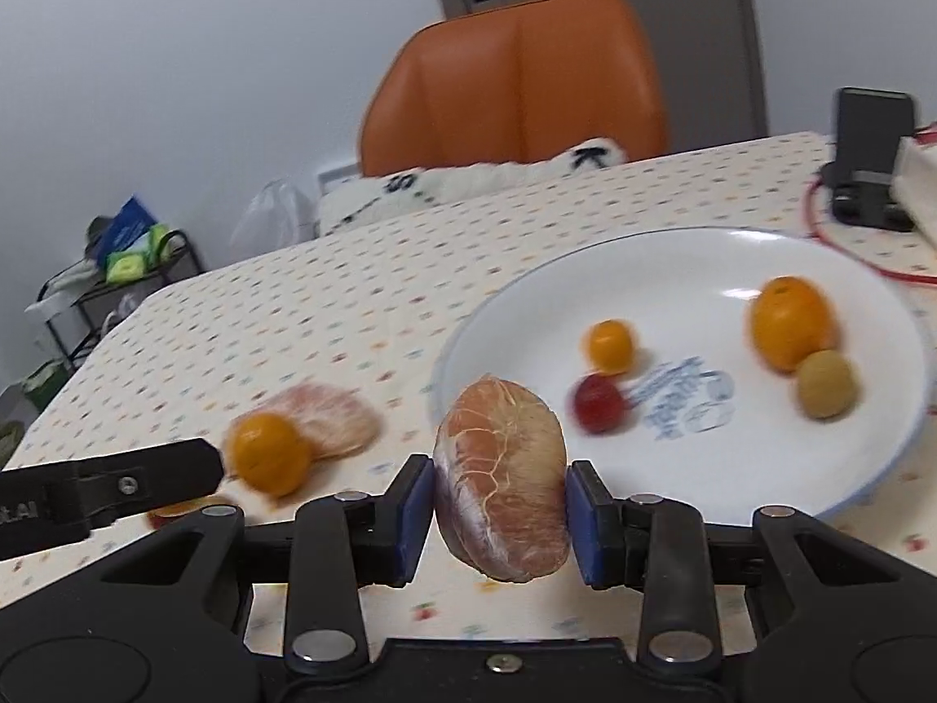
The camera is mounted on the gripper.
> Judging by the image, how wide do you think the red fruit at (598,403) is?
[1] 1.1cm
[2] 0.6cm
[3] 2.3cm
[3] 2.3cm
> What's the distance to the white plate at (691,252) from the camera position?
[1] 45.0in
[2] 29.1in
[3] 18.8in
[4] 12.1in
[4] 12.1in
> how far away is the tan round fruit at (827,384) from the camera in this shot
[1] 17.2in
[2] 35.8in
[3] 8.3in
[3] 8.3in
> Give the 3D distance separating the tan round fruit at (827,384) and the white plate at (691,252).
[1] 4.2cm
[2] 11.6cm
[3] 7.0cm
[2] 11.6cm
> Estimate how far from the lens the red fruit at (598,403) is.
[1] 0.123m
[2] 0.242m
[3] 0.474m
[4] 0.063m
[2] 0.242m
